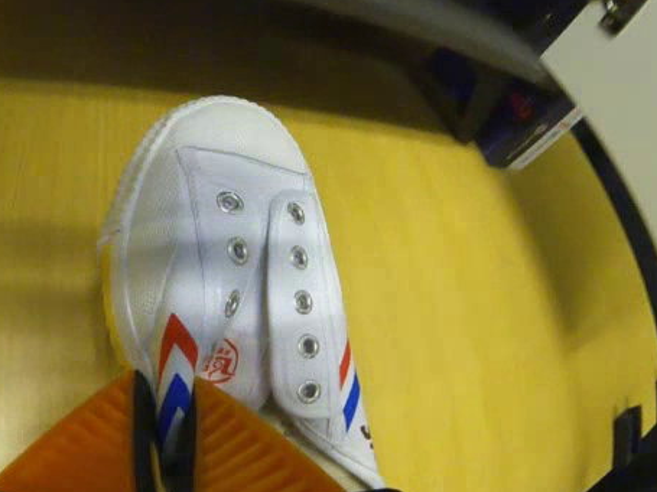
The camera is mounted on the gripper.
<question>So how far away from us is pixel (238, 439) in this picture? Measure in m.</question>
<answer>0.114 m</answer>
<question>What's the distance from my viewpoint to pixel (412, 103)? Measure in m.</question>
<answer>0.427 m</answer>
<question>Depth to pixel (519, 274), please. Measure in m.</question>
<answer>0.385 m</answer>
